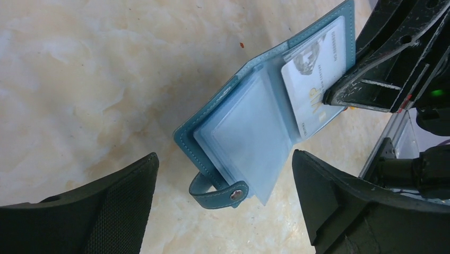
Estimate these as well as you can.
If this photo were printed and then turned round through a half circle, which side would the white card near (x=314, y=69) be on, left or right?
Answer:
Left
With x growing to the right, is centre_x minus the white card near (x=314, y=69)'s x greater than zero?
Answer:
No
